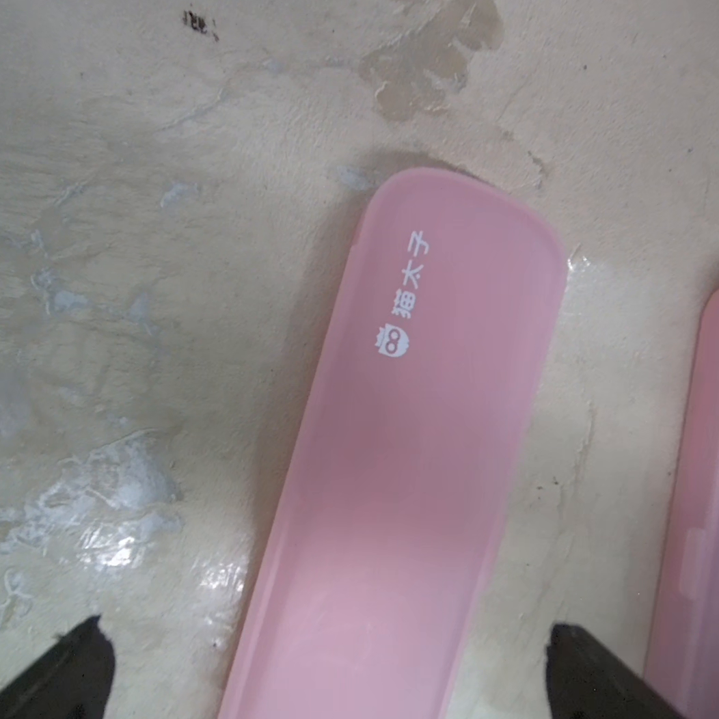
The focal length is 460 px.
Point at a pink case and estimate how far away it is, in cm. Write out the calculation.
Pixel: (388, 523)
Edge pixels: (287, 478), (499, 538)
Size in the image = √((499 − 287)² + (538 − 478)²) = 220 px
True size ≈ 7.5 cm
Distance from the camera = focal length × true size / size in the image = 460 × 7.5 / 220 = 15.7 cm
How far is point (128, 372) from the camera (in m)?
0.150
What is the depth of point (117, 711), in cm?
15.3
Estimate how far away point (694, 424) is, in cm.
18.6
